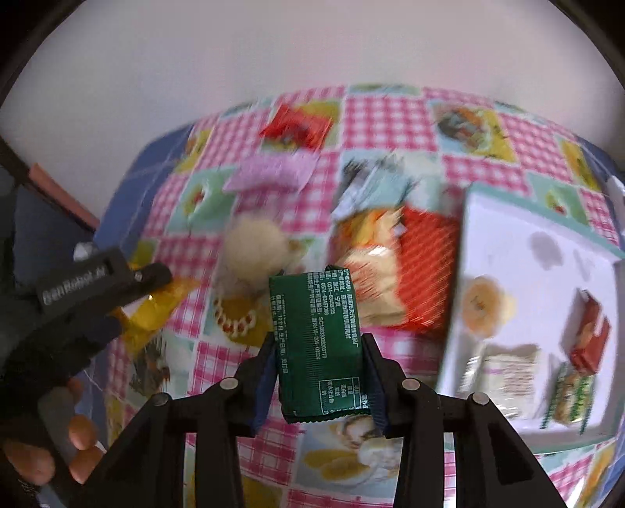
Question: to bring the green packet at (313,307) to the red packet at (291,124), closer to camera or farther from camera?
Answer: Farther

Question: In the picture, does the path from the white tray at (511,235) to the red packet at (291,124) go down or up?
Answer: Up

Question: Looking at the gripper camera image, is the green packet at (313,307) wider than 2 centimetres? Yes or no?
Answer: Yes

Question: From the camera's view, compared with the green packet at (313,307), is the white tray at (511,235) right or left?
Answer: Right

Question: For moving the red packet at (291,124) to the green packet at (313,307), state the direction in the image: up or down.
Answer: Down

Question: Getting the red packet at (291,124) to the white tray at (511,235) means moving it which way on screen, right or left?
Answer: Right

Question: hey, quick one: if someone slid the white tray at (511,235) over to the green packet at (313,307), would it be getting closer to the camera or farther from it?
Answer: Closer

